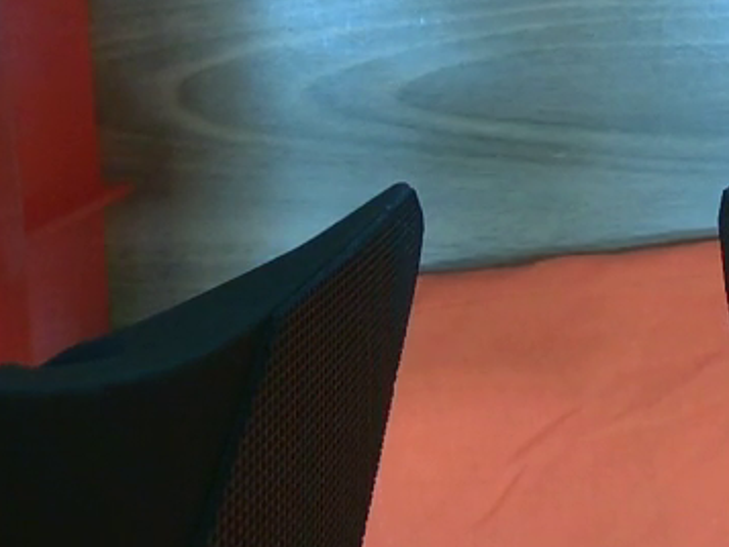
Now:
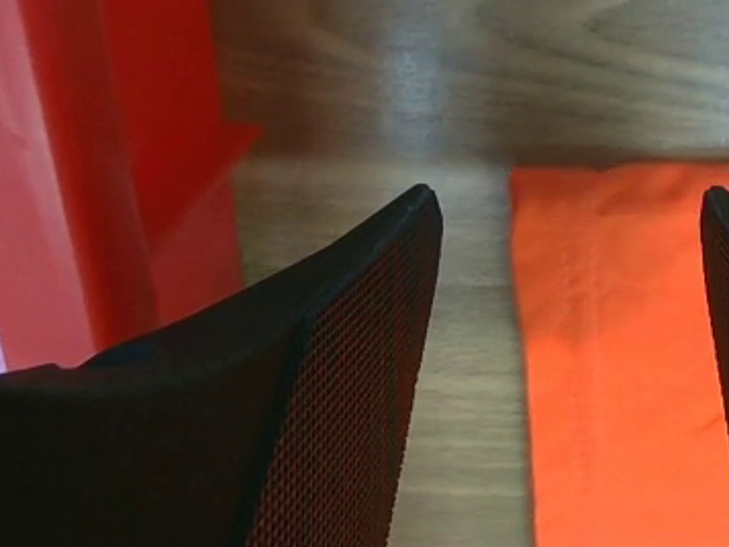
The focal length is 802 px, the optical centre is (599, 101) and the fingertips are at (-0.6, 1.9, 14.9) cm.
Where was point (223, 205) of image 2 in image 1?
[98, 251]
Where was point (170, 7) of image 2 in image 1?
[58, 81]
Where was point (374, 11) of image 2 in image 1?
[232, 94]
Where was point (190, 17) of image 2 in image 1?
[75, 96]
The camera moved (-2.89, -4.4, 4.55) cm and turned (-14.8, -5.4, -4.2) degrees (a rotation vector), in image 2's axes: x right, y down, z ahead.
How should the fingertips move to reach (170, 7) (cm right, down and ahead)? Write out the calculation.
In image 1: (58, 81)
Lens distortion: small
Corrected for the turn = (58, 81) rotated by (14.8, 5.4, 4.2) degrees = (151, -162)
Parallax in y = -162 − 7 = -169 px
Pixels from centre = -162 − 101 = -263 px
Depth = (focal length × move down − pixels from centre × move ahead) ÷ parallax = (802 × (-4.4) − (-263) × 4.55) ÷ (-169) = (-3528.8 − (-1196.65)) ÷ (-169) = -2332.15 ÷ (-169) = 13.8 cm
Right of the camera = (x − centre x) × depth ÷ focal length = (170 − 599) × 13.8 ÷ 802 = -7.4 cm
Down from the camera = (y − centre y) × depth ÷ focal length = (7 − 101) × 13.8 ÷ 802 = -1.6 cm
From the fingertips = (right, down, depth) − fingertips = (-7.4, -1.6, 13.8) − (-0.6, 1.9, 14.9) = (-6.8, -3.5, -1.1) cm
Between the fingers? no
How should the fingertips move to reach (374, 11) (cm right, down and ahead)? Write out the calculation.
In image 1: (232, 94)
Lens distortion: small
Corrected for the turn = (232, 94) rotated by (14.8, 5.4, 4.2) degrees = (317, -139)
Parallax in y = -139 − 11 = -150 px
Pixels from centre = -139 − 101 = -240 px
Depth = (focal length × move down − pixels from centre × move ahead) ÷ parallax = (802 × (-4.4) − (-240) × 4.55) ÷ (-150) = (-3528.8 − (-1092)) ÷ (-150) = -2436.8 ÷ (-150) = 16.2 cm
Right of the camera = (x − centre x) × depth ÷ focal length = (374 − 599) × 16.2 ÷ 802 = -4.5 cm
Down from the camera = (y − centre y) × depth ÷ focal length = (11 − 101) × 16.2 ÷ 802 = -1.8 cm
From the fingertips = (right, down, depth) − fingertips = (-4.5, -1.8, 16.2) − (-0.6, 1.9, 14.9) = (-3.9, -3.7, 1.3) cm
Between the fingers? no
